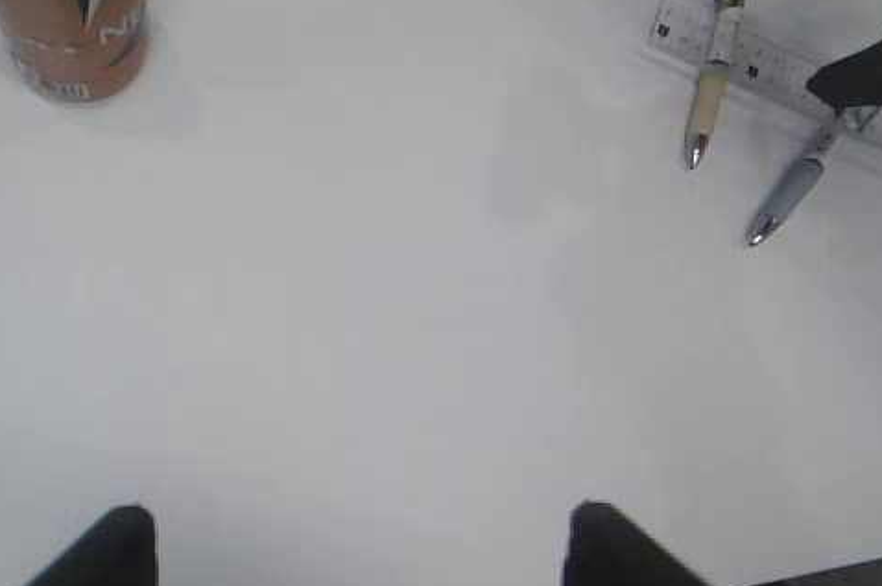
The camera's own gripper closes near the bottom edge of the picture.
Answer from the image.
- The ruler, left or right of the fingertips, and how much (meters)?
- 0.213 metres to the right to line up with the ruler.
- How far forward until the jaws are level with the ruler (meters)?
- 0.389 metres forward.
